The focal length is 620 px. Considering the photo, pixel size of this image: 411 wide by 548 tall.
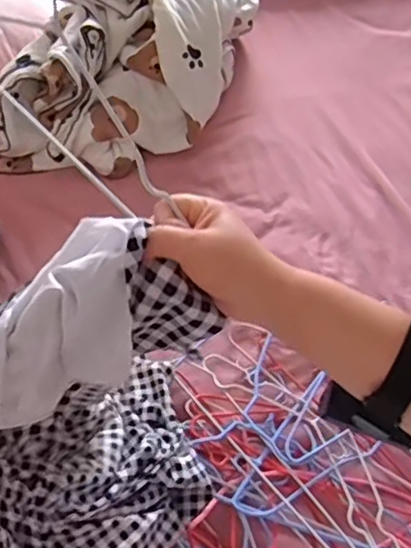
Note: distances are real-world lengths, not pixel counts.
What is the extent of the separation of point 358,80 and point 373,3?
0.32 meters

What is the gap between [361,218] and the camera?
1.17 metres

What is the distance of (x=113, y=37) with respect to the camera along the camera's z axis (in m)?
1.22

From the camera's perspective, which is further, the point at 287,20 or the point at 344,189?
the point at 287,20

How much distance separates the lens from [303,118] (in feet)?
4.31

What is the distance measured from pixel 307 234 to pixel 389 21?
748mm

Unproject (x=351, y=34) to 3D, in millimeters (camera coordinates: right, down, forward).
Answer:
(358, -588, 1530)

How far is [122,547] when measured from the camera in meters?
0.70

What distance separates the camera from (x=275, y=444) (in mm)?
903

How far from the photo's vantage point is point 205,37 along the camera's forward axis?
117.8 centimetres

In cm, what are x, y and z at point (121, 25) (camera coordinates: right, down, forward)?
(-16.6, -49.2, 120.8)

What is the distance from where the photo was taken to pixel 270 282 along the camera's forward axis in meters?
0.42

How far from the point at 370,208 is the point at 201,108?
14.71 inches

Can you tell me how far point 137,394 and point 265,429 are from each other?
0.635 ft

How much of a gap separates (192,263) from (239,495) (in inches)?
19.95

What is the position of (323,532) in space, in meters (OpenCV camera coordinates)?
(0.151, 0.331, 0.816)

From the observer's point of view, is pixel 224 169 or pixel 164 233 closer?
pixel 164 233

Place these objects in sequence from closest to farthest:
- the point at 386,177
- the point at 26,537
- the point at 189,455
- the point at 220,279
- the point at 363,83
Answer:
the point at 220,279 → the point at 26,537 → the point at 189,455 → the point at 386,177 → the point at 363,83

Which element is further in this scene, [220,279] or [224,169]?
[224,169]

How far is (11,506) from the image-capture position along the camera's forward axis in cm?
60.0

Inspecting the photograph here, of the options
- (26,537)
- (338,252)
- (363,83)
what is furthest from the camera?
(363,83)

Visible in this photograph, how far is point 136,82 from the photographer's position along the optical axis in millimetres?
1212

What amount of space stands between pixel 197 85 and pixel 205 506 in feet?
2.46
